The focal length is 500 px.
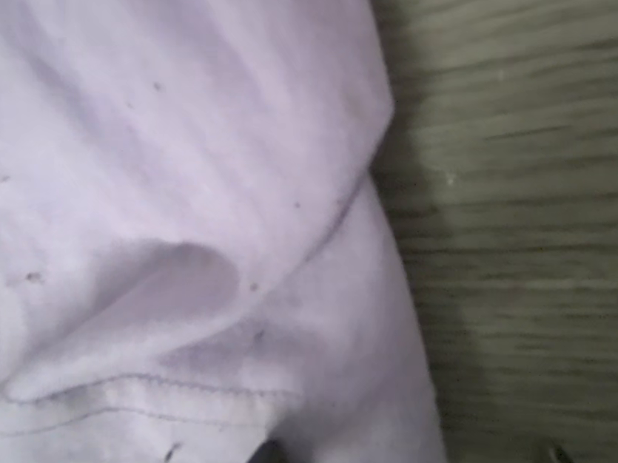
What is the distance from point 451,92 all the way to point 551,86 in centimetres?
1.6

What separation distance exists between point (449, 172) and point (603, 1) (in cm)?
3.5

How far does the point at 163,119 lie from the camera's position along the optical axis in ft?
0.30

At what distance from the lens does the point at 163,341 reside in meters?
0.10

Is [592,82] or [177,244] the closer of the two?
[592,82]

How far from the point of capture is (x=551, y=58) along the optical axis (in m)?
0.07

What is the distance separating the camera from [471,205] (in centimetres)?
8.3

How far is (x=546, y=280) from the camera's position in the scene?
0.08 m

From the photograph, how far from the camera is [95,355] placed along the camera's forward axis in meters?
0.11

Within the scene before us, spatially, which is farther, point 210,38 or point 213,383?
point 213,383

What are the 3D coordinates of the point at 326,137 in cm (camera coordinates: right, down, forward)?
(0.3, -1.4, 8.1)

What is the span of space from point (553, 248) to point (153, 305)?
7.5cm

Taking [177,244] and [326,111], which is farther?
[177,244]

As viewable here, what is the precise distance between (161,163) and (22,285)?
0.05 meters

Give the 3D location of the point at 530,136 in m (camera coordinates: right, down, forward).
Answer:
(0.036, -0.014, 0.075)

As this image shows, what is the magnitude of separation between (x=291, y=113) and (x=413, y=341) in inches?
1.74

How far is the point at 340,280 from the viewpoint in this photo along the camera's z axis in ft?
0.30

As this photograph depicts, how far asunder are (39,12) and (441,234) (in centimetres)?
8.0

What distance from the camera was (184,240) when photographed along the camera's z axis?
3.97 inches

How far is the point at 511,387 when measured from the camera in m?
0.09

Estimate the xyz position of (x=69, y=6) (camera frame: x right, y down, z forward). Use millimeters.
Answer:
(-39, -36, 91)
